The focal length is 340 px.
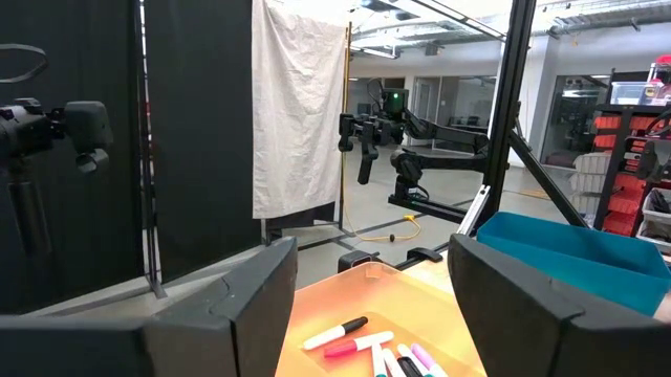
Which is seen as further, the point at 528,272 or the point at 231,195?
the point at 231,195

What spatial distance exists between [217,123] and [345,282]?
1857 millimetres

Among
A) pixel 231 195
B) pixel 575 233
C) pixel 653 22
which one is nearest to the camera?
pixel 575 233

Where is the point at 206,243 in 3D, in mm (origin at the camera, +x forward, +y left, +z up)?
(2114, 819, -334)

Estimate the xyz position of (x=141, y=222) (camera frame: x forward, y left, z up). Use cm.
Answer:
(178.3, 103.9, -17.2)

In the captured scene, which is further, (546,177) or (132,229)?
(132,229)

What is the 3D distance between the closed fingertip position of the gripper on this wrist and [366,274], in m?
0.35

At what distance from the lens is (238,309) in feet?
0.20

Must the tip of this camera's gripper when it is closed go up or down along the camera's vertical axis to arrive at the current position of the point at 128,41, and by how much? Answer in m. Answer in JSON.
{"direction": "up", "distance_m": 0.714}

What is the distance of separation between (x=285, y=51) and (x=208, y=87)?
2.322ft

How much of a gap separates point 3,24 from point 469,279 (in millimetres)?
1775

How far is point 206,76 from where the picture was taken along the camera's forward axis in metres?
1.93

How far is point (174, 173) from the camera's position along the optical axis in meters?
1.87

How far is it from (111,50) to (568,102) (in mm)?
5621

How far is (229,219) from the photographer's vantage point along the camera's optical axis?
87.90 inches

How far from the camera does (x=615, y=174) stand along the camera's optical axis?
214.8cm

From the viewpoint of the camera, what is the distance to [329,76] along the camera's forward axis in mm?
2754

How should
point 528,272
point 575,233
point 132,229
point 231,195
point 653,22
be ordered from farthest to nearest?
point 653,22 > point 231,195 > point 132,229 > point 575,233 > point 528,272

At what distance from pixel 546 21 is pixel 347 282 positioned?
5710 mm

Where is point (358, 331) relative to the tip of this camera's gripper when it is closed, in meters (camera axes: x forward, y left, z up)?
(0.297, -0.015, -0.152)

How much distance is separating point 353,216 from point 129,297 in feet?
6.83

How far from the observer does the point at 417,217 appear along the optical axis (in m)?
3.50

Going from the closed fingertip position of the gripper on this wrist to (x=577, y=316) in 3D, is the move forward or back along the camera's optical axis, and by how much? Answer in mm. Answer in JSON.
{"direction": "back", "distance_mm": 51}

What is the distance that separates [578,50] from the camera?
4781mm

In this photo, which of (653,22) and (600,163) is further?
(653,22)

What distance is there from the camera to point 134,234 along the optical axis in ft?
5.79

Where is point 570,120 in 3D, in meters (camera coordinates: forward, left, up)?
(4.930, -3.438, 1.018)
